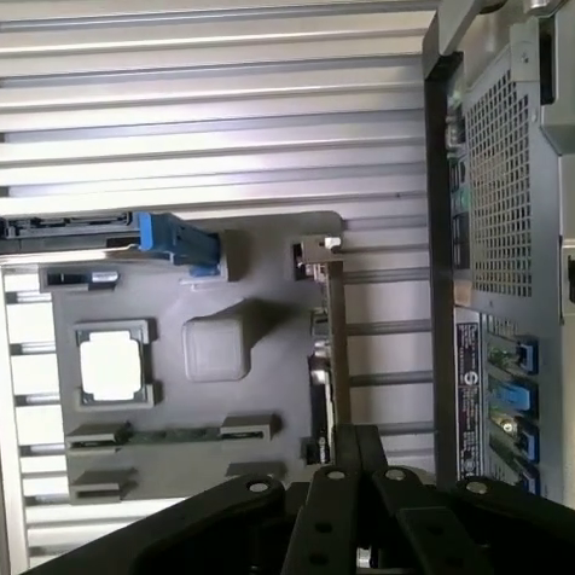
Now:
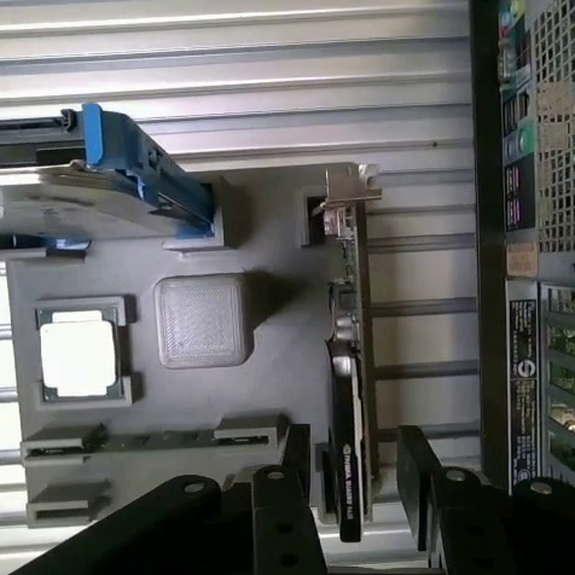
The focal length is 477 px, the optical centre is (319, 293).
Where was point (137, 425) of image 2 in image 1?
[156, 423]
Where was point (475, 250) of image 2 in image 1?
[429, 283]
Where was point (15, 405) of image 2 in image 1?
[57, 407]
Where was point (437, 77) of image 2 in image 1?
[400, 141]
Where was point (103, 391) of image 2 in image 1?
[130, 396]
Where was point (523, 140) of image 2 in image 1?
[463, 199]
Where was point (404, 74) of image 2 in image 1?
[372, 139]
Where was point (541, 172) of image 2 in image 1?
[474, 226]
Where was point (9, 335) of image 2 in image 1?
[52, 350]
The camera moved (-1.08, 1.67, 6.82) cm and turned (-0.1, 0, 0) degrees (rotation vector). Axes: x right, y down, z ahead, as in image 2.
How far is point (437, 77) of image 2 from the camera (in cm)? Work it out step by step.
Same point in image 1: (400, 141)
Lens distortion: small
With the camera's turn undone = (400, 141) rotated by (0.1, 0, 0) degrees = (400, 140)
Shift in y = 140 − 77 = 63 px
Pixels from centre = 140 − 293 = -153 px
Depth = (focal length × move down − pixels from centre × move ahead) / shift = (477 × 1.67 − (-153) × 6.82) / 63 = (796.59 − (-1043.46)) / 63 = 1840.05 / 63 = 29.2 cm
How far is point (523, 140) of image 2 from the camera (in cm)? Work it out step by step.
Same point in image 1: (463, 199)
Lens distortion: small
With the camera's turn undone = (463, 199) rotated by (0.1, 0, 0) degrees = (463, 198)
Shift in x = 463 − 523 = -60 px
Pixels from centre = 463 − 319 = 144 px
Depth = (focal length × move right − pixels from centre × move ahead) / shift = (477 × (-1.08) − 144 × 6.82) / (-60) = (-515.16 − 982.08) / (-60) = -1497.24 / (-60) = 25.0 cm
